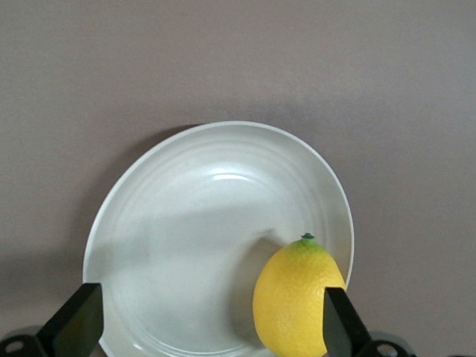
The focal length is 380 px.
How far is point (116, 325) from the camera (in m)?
0.240
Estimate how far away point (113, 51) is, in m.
0.241
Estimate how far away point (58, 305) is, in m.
0.241
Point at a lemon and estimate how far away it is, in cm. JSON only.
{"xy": [295, 277], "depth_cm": 24.5}
